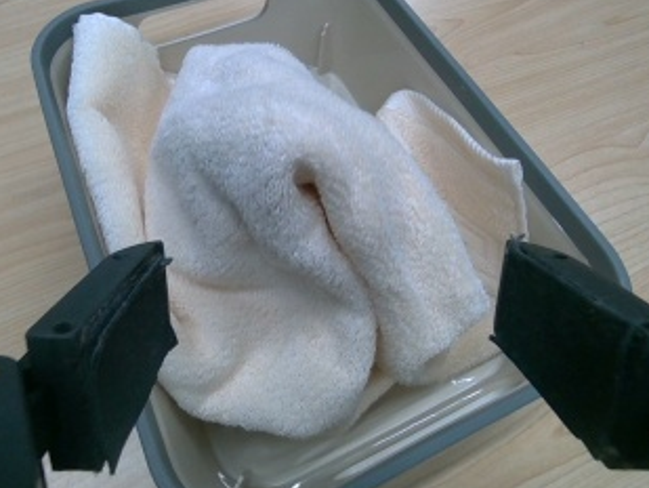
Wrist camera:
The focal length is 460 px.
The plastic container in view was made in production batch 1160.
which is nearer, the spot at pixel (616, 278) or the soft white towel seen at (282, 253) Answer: soft white towel seen at (282, 253)
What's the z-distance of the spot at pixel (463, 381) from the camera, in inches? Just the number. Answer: 9.6
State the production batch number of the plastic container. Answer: The plastic container's production batch number is 1160.
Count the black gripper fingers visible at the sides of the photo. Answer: There are two black gripper fingers.
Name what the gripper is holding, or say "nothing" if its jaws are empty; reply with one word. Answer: Nothing.
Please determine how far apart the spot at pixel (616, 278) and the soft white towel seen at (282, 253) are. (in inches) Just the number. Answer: 5.3
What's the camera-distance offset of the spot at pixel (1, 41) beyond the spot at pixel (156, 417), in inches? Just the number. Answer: 6.8
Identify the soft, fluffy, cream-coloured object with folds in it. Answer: It is a crumpled towel.
